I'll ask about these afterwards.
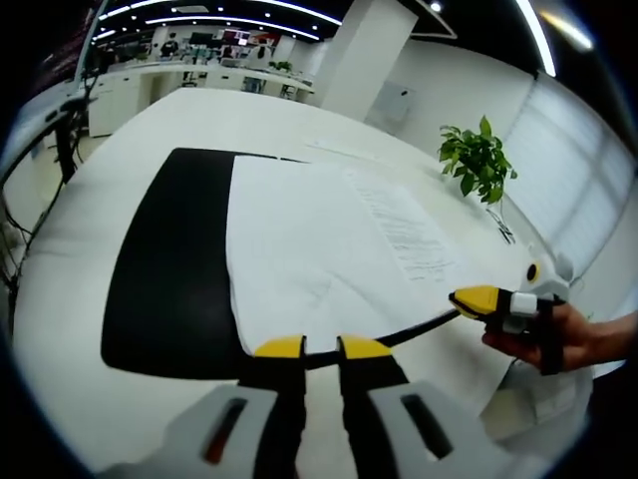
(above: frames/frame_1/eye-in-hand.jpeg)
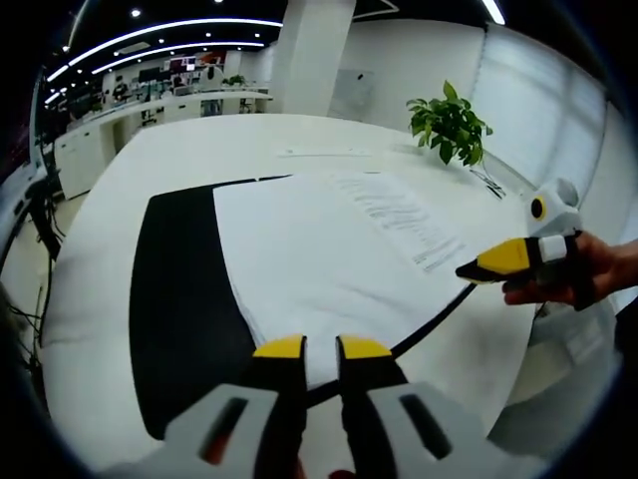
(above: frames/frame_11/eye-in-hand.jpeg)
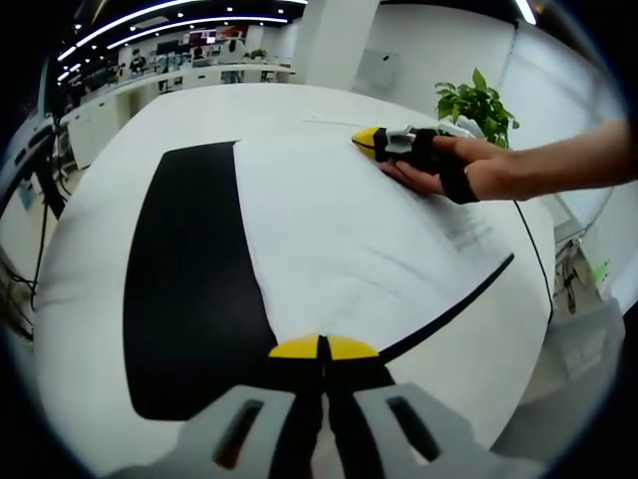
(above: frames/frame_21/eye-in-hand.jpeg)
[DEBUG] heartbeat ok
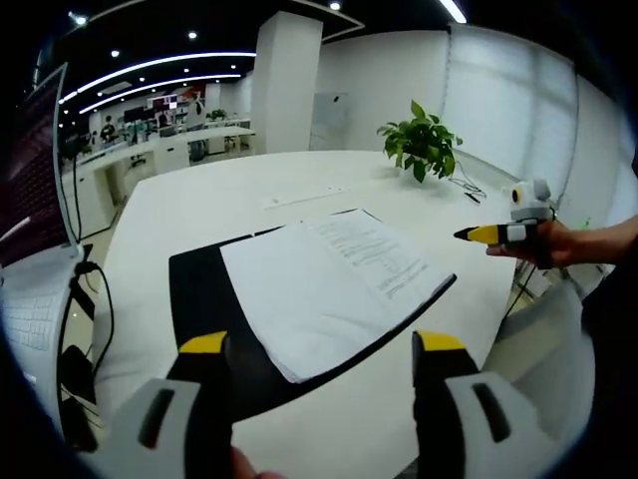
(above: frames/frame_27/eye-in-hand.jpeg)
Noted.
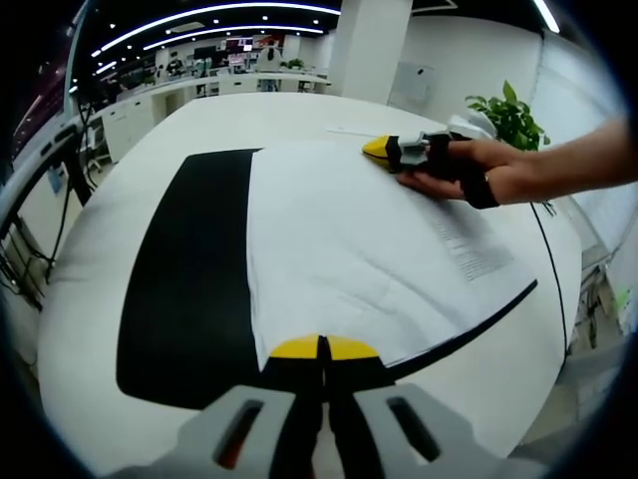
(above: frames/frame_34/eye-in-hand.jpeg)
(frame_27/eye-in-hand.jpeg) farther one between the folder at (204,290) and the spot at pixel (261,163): the spot at pixel (261,163)
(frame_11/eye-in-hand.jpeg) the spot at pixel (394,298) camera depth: 19.2 centimeters
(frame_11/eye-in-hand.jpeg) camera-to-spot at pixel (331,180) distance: 36.4 centimeters
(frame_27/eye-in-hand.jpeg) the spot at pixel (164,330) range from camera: 21.5 centimeters
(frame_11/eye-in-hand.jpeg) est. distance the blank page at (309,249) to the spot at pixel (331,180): 18.4 centimeters
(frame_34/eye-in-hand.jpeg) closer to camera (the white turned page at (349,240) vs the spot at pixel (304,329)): the spot at pixel (304,329)
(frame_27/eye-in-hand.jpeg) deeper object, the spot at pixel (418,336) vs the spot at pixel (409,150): the spot at pixel (409,150)
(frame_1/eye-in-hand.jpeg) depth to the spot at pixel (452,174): 70.9 centimeters
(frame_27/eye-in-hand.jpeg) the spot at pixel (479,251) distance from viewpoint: 46.6 centimeters
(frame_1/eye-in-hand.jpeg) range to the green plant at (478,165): 63.5 centimeters
